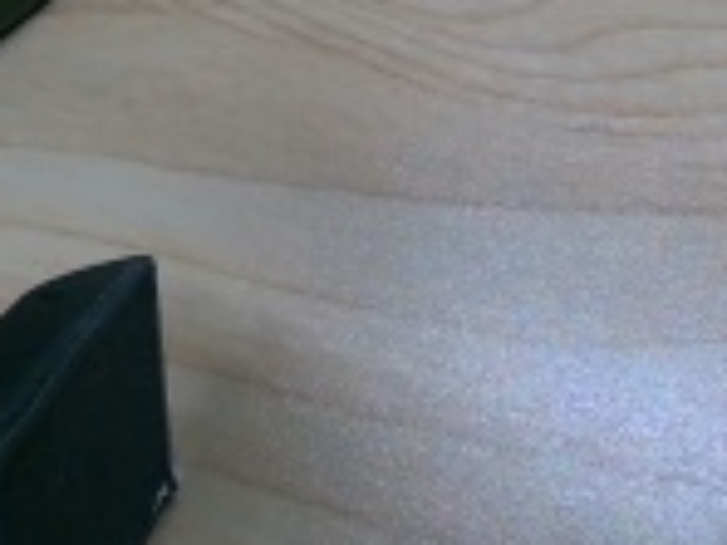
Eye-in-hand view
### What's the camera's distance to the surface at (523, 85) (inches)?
5.0 in or so.

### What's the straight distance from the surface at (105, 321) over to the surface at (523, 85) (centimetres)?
Approximately 6.7 cm.

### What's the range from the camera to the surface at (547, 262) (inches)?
It's about 4.6 in away.

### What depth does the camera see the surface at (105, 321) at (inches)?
Roughly 3.1 in from the viewpoint.

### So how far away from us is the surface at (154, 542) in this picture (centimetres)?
I'd say 10.6 cm.

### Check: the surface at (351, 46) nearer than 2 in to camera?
no

